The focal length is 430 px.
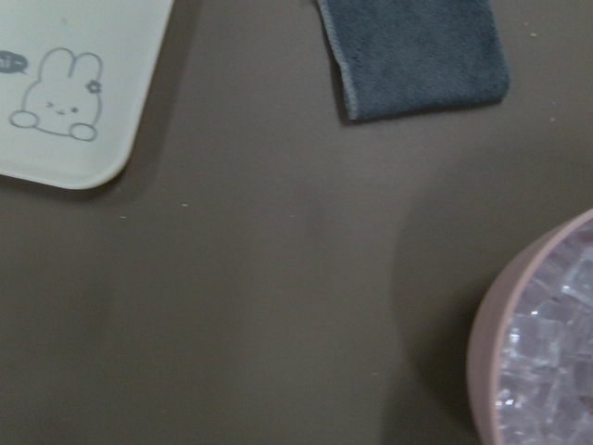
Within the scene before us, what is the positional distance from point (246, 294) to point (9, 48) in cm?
24.2

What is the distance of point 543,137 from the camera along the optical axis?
1.055ft

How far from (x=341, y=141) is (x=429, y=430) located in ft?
0.684

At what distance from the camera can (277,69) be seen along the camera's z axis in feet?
1.032

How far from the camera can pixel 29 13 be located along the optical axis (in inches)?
12.10

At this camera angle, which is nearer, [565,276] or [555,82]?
[565,276]

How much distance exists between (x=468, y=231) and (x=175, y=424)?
24.0 cm

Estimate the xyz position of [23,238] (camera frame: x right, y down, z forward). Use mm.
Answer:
(-185, 12, 288)

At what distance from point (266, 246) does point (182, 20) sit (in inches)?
6.97

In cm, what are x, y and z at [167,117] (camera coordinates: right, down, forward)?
(-9.3, -7.4, 30.5)

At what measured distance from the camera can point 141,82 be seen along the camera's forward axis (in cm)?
30.5

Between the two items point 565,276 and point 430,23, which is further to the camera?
point 430,23

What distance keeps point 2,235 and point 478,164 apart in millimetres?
337

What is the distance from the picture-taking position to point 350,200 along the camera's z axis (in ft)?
1.004

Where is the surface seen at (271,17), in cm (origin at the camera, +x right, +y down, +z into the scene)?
(-1.9, -15.2, 31.9)

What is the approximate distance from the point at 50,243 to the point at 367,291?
0.218 metres

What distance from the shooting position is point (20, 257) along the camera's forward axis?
0.940 ft

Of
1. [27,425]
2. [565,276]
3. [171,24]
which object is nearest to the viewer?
[565,276]

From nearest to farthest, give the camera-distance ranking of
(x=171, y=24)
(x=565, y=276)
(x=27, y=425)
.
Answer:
(x=565, y=276) → (x=27, y=425) → (x=171, y=24)

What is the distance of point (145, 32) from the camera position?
0.310 meters

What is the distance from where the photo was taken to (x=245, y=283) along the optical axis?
294 millimetres

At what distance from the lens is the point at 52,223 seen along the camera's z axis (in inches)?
11.43
